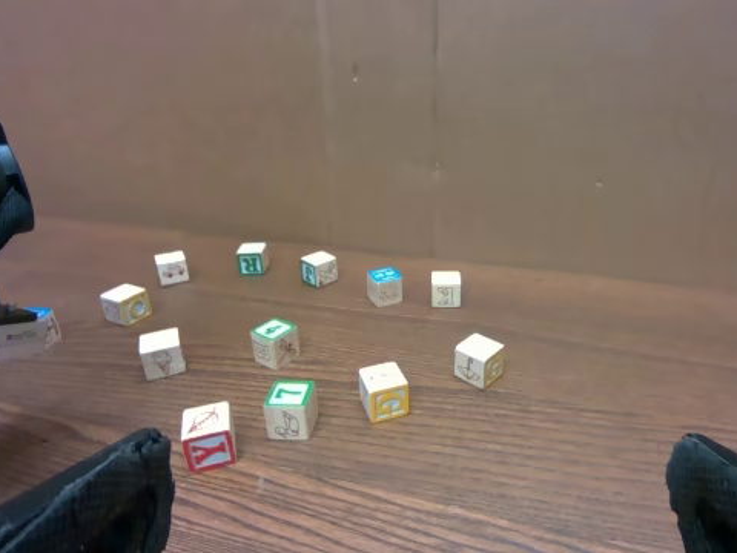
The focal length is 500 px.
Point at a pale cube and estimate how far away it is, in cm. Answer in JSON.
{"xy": [290, 401], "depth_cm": 34.4}
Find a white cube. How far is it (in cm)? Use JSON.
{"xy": [478, 361], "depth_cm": 40.0}
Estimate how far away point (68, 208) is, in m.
0.840
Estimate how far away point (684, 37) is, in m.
0.482
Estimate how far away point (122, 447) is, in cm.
7.9
